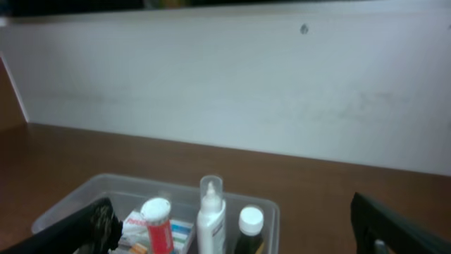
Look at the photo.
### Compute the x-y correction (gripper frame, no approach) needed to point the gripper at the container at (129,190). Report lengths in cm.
The alignment correction needed for the container at (129,190) in the end effector's frame is 17.0 centimetres to the left and 20.3 centimetres down.

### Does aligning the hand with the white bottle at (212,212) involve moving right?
No.

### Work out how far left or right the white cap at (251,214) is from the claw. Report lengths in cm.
About 3.4 centimetres to the right.

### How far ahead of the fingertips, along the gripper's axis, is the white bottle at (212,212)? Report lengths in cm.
16.0 centimetres from the fingertips.

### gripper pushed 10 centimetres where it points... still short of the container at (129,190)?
Yes.

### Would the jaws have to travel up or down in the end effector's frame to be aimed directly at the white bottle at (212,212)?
To aim directly at the white bottle at (212,212), the end effector must shift, in its own frame, down.

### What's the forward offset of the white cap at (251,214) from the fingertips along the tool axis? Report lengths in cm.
Close to 14.6 centimetres.

